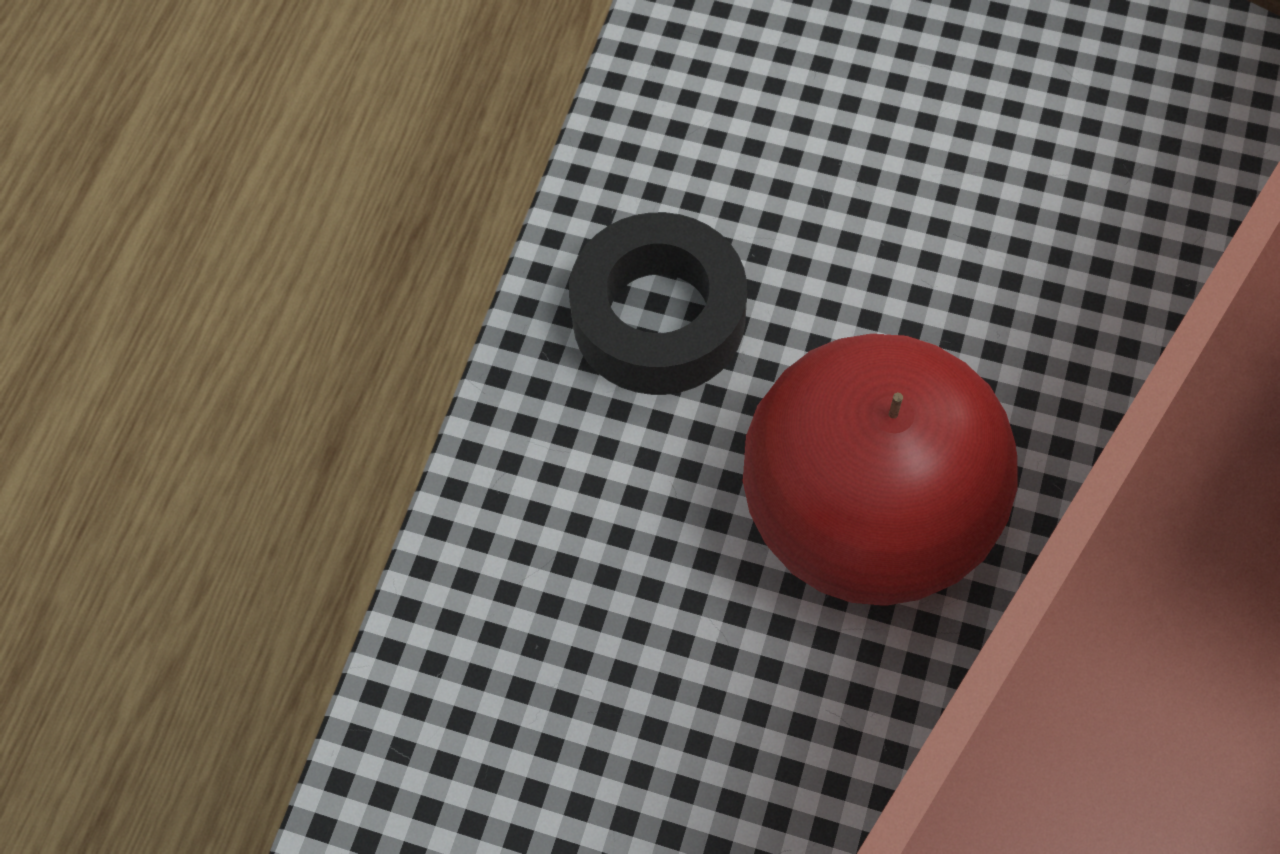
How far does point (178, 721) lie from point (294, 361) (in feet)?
0.918

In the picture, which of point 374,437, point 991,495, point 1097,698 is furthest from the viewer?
point 374,437

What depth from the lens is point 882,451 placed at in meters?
0.409

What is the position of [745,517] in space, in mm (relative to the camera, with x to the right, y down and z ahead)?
(32, 27, 477)

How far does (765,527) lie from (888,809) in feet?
0.407

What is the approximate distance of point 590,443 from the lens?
1.603 feet

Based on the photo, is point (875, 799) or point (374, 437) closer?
point (875, 799)

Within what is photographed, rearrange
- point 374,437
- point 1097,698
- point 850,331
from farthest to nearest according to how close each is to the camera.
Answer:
point 374,437 > point 850,331 > point 1097,698

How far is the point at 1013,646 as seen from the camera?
334 millimetres

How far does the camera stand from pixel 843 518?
1.350 feet

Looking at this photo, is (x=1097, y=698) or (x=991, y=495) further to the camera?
(x=1097, y=698)

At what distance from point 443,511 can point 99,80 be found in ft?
3.166

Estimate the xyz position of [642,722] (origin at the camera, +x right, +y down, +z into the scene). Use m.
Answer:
(0.001, 0.084, 0.451)

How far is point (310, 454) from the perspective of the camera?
1.156m

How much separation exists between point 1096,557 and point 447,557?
19.2 cm

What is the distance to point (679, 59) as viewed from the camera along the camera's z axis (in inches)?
21.67

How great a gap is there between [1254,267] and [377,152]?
2.892 feet

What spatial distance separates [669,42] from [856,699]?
241mm

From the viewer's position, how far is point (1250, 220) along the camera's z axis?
0.377 meters

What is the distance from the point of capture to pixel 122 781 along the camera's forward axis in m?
1.057

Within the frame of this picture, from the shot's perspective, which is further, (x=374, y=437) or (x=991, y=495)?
(x=374, y=437)

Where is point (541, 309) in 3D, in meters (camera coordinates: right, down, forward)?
(-0.032, -0.038, 0.509)

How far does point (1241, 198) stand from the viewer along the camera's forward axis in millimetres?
520
